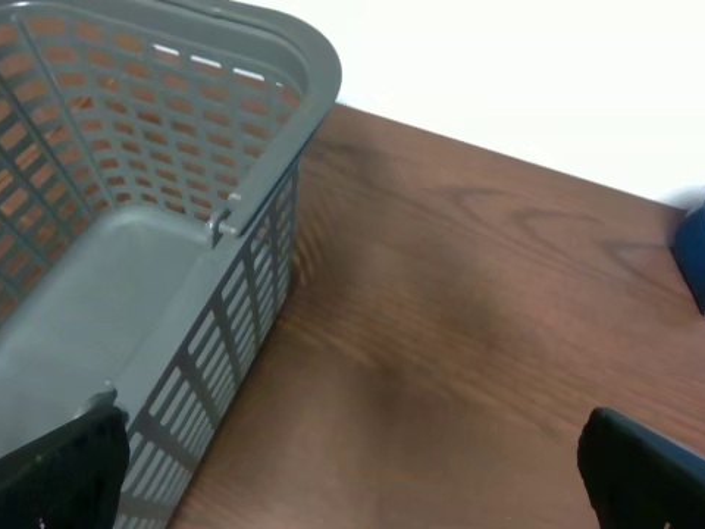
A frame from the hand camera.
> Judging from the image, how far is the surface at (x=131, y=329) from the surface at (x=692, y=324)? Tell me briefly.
About 60.1 centimeters, straight-line.
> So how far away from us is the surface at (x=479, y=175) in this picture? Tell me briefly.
62.8 centimeters from the camera.
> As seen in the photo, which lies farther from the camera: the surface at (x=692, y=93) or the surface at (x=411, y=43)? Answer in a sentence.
The surface at (x=411, y=43) is the more distant one.
